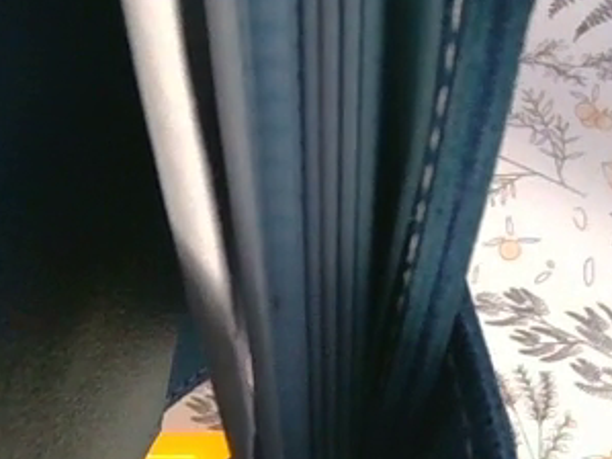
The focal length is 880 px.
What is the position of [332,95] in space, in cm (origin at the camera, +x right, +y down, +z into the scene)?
(0.2, -1.0, 6.3)

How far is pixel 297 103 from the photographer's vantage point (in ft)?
0.20

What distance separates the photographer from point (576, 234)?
1.251ft

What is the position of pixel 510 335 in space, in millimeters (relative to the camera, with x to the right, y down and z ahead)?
(86, 44, 371)

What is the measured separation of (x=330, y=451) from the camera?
7.8cm

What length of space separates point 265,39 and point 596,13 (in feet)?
1.32

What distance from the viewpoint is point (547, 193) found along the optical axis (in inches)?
15.41

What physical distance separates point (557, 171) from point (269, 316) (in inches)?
13.71

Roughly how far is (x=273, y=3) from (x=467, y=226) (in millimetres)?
27

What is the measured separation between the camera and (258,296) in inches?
2.66

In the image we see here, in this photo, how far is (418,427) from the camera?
3.28 inches

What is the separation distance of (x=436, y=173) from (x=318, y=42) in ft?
0.05

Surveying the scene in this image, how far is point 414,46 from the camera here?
6.4cm

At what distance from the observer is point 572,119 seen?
40.3 centimetres

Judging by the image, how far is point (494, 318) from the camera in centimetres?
37.5

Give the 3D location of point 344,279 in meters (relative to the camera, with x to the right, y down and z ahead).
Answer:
(0.003, 0.004, 0.071)
